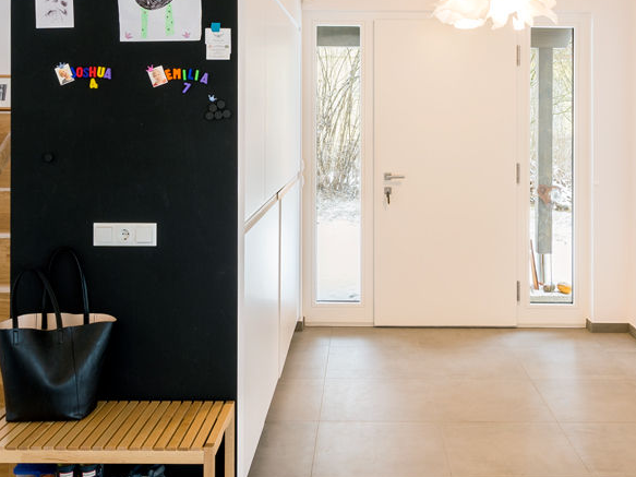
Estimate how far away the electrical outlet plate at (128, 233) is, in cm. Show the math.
Edge pixels: (93, 234), (157, 234)
Real size ≈ 21.0 cm
Size in the image = 157 - 93 = 64 px
Focal length ≈ 810 px
Depth = focal length * real size / size in the image = 810 * 21.0 / 64 = 265.8 cm
